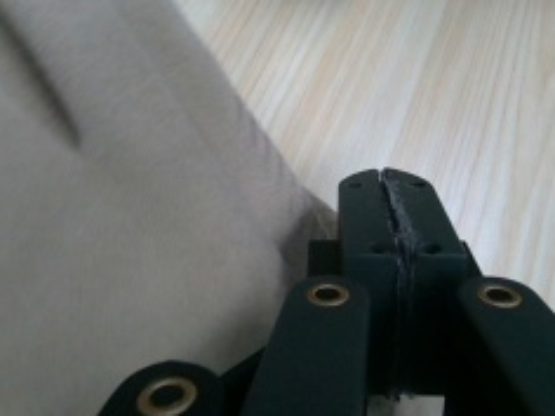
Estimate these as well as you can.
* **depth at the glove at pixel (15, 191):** 0.11 meters
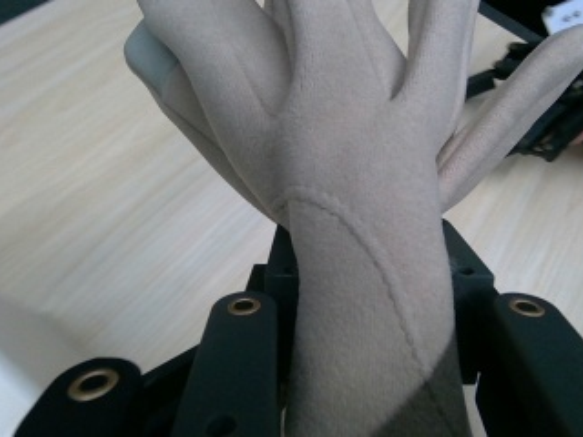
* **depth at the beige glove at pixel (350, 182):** 0.08 meters
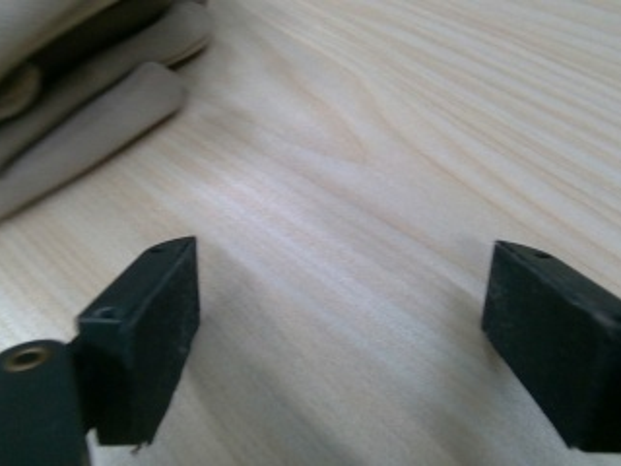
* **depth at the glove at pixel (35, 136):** 0.12 meters
